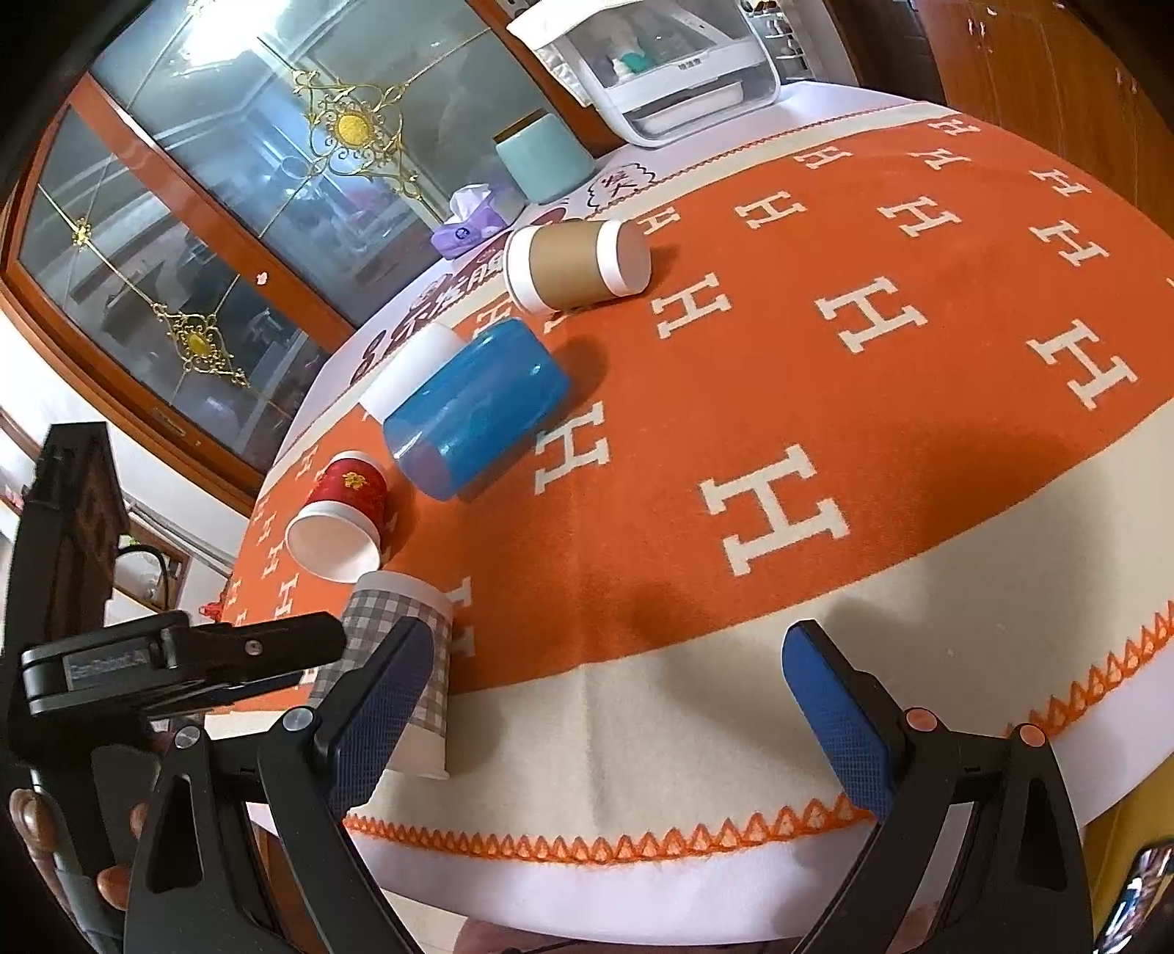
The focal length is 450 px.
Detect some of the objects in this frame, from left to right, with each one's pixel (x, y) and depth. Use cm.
- red paper cup: [335, 536]; 27.2 cm
- gray checkered paper cup: [378, 599]; 18.2 cm
- blue plastic cup: [497, 390]; 23.0 cm
- purple tissue box: [497, 210]; 56.7 cm
- light green container: [544, 157]; 49.1 cm
- brown paper cup: [549, 268]; 27.0 cm
- orange tablecloth: [902, 376]; 16.0 cm

